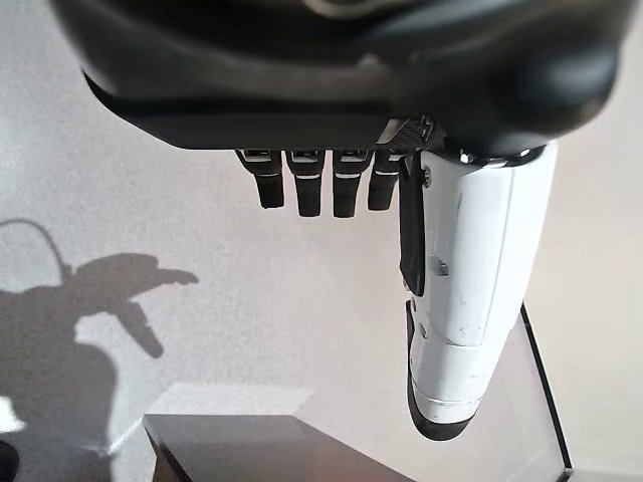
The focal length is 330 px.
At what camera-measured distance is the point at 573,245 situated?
1670 mm

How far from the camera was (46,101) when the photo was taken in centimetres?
51.1

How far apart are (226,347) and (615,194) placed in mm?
1855

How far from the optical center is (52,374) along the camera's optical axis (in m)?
0.427

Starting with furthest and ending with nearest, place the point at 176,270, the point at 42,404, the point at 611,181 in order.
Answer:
the point at 611,181, the point at 176,270, the point at 42,404

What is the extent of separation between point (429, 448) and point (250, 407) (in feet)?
2.065

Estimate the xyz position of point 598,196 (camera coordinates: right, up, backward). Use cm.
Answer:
(131.0, 19.9, -157.8)

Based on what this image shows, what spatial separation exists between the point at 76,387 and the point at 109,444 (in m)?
0.092

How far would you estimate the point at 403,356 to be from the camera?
0.967 metres

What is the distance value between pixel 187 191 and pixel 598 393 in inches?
84.60

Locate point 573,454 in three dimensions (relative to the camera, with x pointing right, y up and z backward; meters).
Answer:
(1.336, -1.195, -1.768)

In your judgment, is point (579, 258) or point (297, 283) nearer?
point (297, 283)

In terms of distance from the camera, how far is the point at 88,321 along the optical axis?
0.470 meters

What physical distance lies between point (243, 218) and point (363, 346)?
456 mm

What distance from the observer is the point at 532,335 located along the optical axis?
184.5 cm

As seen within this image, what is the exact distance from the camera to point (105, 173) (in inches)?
21.33

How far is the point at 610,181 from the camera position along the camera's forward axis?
5.051 ft

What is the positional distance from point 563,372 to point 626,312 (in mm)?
455

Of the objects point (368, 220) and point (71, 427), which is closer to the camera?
point (71, 427)

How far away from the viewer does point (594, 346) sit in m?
1.655

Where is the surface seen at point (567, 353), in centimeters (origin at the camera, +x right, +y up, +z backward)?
(127.5, -62.9, -174.0)

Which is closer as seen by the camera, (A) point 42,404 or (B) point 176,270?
(A) point 42,404

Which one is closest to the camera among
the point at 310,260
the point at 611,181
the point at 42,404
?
the point at 42,404
